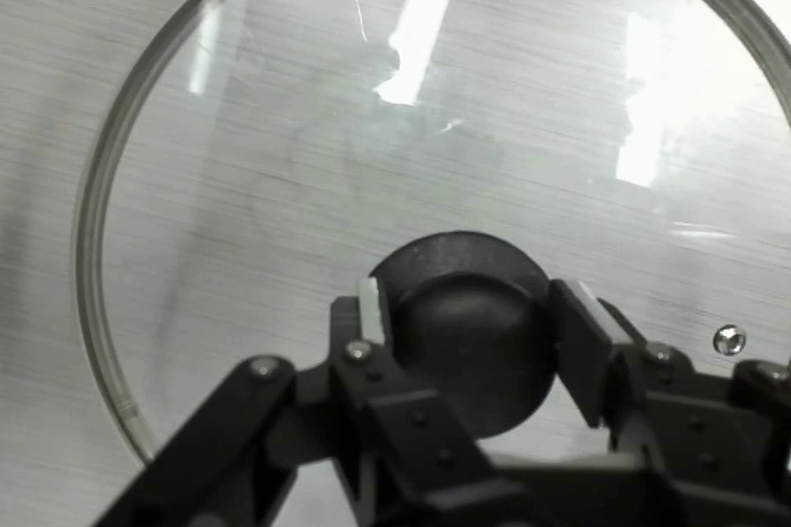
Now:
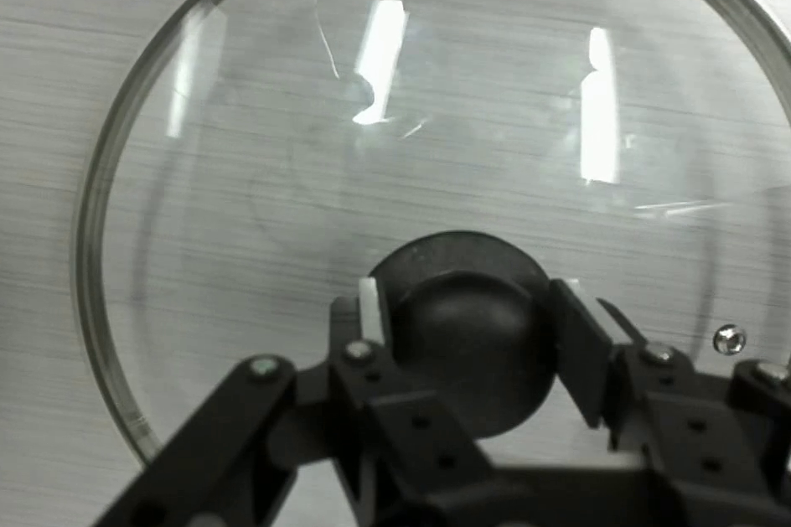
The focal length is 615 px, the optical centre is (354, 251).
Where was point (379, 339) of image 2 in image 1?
on the gripper
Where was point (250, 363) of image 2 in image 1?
on the gripper
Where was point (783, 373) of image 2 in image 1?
on the gripper
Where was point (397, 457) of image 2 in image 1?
on the gripper
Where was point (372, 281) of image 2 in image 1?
on the gripper
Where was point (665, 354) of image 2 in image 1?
on the gripper
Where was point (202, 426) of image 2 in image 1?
on the gripper
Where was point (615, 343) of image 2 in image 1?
on the gripper
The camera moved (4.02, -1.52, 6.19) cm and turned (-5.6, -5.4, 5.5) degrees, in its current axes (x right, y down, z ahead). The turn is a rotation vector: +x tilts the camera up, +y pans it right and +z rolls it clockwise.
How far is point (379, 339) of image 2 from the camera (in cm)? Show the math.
Match in image 1: it moves with the camera, so can't triangulate
Depth by eye ~ 13.2 cm
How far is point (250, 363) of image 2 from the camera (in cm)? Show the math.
Match in image 1: it moves with the camera, so can't triangulate
Depth by eye ~ 11.8 cm
